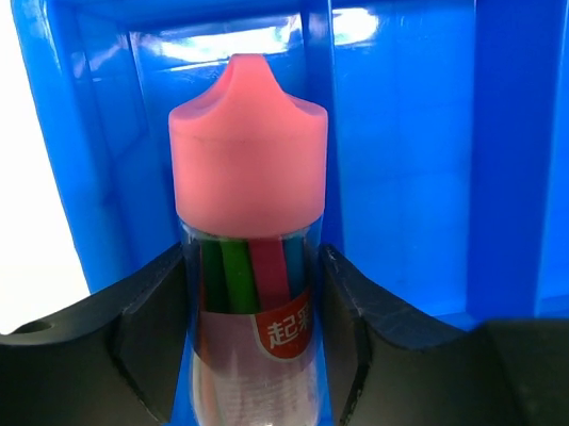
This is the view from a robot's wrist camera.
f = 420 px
How far off is point (x=223, y=41) from whoever took this picture?
[1] 19 centimeters
[2] 13 centimeters
[1]
Find the distance between the blue tray at (x=65, y=159) and the camera.
[1] 6 centimeters
[2] 12 centimeters
[3] 3 centimeters
[2]
Depth reading at point (x=550, y=79)?
[1] 5 centimeters
[2] 9 centimeters
[3] 16 centimeters
[4] 28 centimeters
[3]
